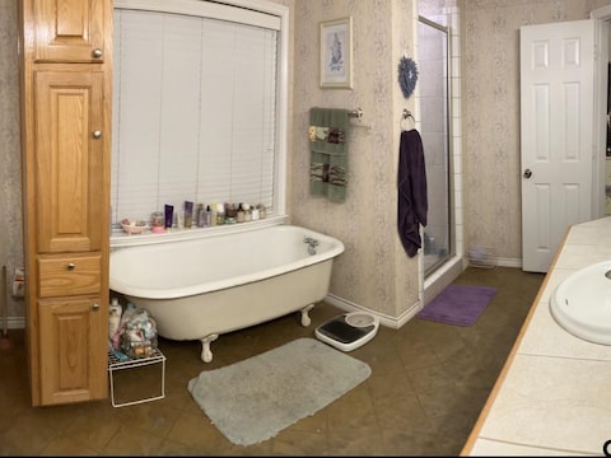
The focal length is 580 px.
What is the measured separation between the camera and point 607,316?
2.28 meters

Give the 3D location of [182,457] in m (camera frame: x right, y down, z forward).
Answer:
(-0.41, 0.76, 1.94)

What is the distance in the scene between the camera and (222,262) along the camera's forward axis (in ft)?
12.7

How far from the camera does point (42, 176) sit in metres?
2.42

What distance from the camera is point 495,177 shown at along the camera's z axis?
16.9 feet

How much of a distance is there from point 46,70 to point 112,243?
1.28 meters

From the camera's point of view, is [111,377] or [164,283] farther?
[164,283]

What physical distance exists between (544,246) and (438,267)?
1008 millimetres

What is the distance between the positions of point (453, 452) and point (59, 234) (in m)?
1.83

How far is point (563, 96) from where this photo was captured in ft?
15.7

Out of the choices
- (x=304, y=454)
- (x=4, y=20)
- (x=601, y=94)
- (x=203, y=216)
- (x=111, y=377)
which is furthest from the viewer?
(x=601, y=94)

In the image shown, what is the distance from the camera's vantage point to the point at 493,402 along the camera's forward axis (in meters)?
1.61

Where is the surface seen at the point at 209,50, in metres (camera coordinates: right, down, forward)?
(-0.64, -1.19, 3.85)

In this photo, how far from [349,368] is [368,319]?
66cm

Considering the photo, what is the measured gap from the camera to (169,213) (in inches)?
146

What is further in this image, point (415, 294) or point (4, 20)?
point (415, 294)

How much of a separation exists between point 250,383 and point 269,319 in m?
0.62

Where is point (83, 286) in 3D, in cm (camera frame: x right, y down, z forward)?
(-98, 26, 255)

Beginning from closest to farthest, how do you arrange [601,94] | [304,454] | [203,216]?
1. [304,454]
2. [203,216]
3. [601,94]

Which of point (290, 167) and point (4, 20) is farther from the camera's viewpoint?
point (290, 167)

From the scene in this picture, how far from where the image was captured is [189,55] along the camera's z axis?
3760 mm

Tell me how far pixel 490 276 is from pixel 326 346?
2.11 metres

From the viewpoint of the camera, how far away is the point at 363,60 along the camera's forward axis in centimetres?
377
